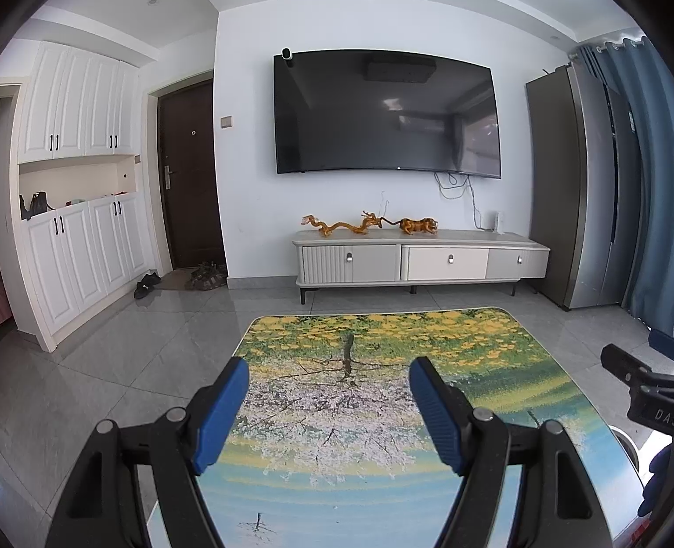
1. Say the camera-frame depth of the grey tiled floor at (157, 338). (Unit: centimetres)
Depth: 131.0 cm.
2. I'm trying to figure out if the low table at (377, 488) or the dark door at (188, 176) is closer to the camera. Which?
That would be the low table.
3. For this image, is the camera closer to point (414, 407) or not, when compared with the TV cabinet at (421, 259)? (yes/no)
yes
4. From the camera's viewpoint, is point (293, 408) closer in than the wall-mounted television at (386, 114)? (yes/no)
yes
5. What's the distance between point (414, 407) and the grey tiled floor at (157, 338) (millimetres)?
About 1544 mm.
